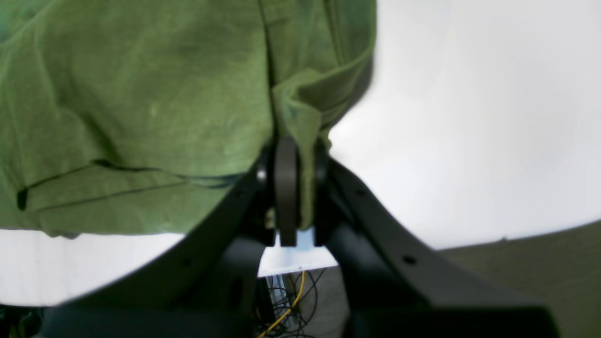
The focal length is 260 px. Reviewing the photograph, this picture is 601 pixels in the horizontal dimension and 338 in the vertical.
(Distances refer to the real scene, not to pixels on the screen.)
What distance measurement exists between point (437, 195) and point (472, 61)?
0.244 feet

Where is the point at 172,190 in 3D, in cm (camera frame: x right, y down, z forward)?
(-8.5, 1.4, 17.0)

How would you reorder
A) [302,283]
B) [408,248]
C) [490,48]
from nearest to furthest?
[408,248] → [490,48] → [302,283]

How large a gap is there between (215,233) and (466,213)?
13.3cm

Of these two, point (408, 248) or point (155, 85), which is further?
point (155, 85)

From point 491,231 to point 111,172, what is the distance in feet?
0.786

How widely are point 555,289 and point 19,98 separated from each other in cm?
126.7

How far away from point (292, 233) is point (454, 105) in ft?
0.369

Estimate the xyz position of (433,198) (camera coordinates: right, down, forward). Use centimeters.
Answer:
(7.3, 1.6, 14.2)

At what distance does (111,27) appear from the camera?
172 mm

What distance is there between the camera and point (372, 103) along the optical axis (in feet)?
0.482

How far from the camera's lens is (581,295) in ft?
2.601

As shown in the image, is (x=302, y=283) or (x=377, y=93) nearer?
(x=377, y=93)

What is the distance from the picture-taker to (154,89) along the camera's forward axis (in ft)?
0.557

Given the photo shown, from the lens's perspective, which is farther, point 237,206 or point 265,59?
point 265,59

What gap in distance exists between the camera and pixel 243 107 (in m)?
0.154

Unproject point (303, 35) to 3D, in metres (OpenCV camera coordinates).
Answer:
(0.001, -0.079, 0.152)

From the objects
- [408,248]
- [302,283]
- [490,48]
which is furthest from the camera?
[302,283]

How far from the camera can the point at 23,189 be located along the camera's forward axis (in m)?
0.188

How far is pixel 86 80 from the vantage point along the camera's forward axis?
177 millimetres

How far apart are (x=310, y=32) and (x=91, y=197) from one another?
0.186 metres

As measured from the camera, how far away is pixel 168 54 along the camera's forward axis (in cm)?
16.5

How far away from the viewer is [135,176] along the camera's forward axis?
0.176m
